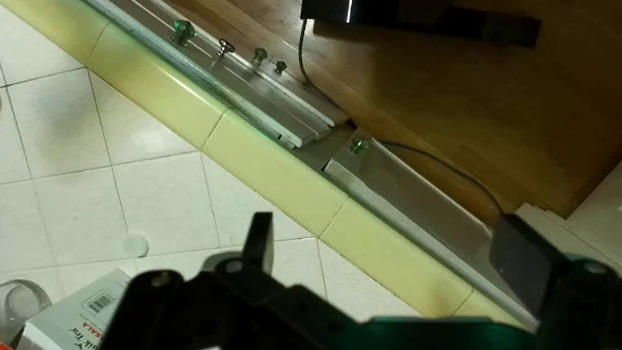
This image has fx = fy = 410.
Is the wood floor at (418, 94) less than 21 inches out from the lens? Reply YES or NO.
NO.
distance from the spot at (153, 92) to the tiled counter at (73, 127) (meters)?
0.108 meters.
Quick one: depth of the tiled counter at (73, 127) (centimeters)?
44.8 centimeters.
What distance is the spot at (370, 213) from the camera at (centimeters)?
40.9 centimeters.
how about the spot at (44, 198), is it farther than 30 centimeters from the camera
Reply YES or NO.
YES.
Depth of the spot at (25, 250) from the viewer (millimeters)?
491 millimeters.
